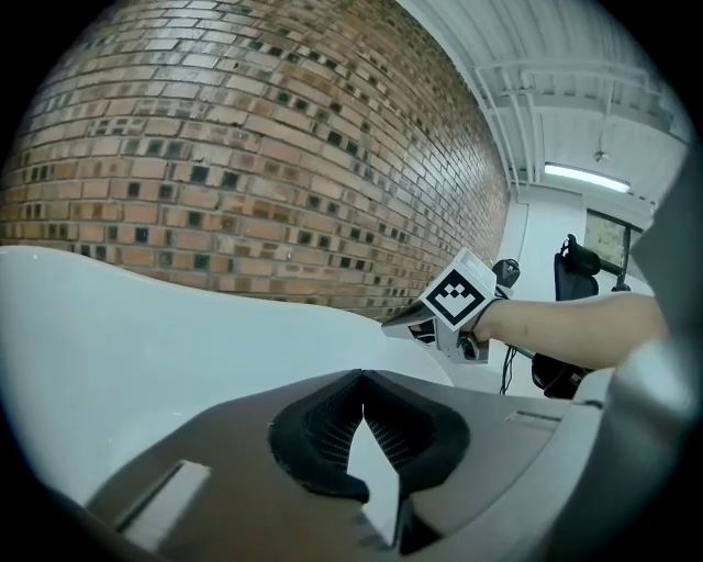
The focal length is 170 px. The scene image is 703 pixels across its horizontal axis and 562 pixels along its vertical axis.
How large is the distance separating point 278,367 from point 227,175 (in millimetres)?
627

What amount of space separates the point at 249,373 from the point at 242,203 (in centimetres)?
53.7

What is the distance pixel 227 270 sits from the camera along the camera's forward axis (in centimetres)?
42.2

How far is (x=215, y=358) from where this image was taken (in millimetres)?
391

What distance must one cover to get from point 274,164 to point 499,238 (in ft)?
10.01

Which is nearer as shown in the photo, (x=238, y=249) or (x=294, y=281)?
(x=238, y=249)

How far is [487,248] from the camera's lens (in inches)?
68.26

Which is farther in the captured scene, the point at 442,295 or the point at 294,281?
the point at 294,281

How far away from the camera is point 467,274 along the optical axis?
166 millimetres

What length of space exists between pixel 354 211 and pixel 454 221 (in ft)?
2.80

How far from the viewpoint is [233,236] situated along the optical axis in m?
0.40

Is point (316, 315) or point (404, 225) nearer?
point (316, 315)

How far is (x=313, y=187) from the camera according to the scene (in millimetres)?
480

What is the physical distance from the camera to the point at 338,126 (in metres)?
0.44

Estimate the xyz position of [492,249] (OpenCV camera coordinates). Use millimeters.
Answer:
(1975, -442, 1934)

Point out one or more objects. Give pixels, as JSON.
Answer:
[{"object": "tub wall", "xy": [133, 330]}]

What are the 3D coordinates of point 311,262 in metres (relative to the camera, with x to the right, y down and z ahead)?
(-0.147, -0.063, 0.569)

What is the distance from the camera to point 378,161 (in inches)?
22.49
